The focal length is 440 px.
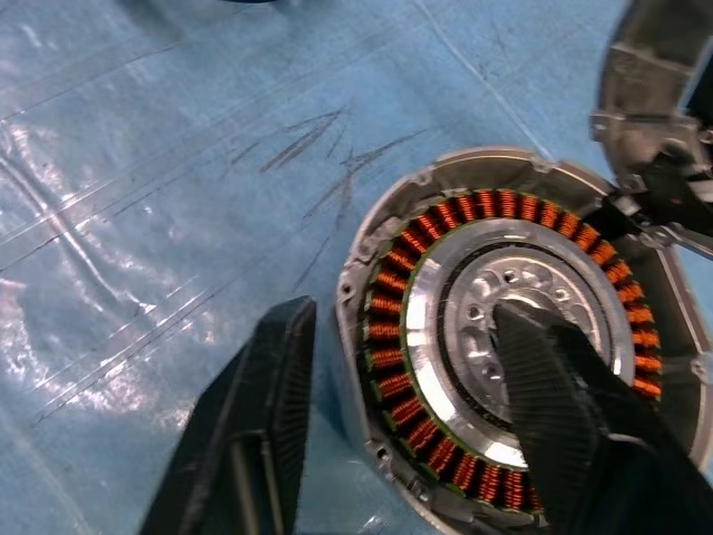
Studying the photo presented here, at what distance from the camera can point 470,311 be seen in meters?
0.109

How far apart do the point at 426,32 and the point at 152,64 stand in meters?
0.100

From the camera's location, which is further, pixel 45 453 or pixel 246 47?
pixel 246 47

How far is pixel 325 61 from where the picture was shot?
156 millimetres

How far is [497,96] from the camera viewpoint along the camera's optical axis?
166 mm

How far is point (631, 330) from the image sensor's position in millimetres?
115

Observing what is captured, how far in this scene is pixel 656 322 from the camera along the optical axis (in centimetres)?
12.0

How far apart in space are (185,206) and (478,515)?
0.368ft

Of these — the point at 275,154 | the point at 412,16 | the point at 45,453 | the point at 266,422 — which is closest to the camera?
the point at 266,422

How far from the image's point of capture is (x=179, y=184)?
0.132m

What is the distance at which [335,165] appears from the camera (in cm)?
14.3

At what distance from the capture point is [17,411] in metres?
0.108

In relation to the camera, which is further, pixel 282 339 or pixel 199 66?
pixel 199 66

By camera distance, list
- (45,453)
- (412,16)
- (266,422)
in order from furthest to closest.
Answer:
(412,16) → (45,453) → (266,422)

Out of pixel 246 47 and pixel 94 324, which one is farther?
pixel 246 47

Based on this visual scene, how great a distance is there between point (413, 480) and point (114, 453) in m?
0.074

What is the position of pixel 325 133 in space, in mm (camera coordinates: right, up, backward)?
(-9, 46, -146)

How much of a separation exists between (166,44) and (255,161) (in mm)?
52

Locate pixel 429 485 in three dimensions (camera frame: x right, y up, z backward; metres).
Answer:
(0.018, -0.048, -0.100)

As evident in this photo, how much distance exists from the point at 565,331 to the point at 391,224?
0.170 ft

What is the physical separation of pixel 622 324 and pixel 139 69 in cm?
16.1

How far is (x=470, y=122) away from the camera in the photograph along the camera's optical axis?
0.523ft

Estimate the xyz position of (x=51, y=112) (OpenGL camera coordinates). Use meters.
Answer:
(-0.091, 0.049, -0.133)
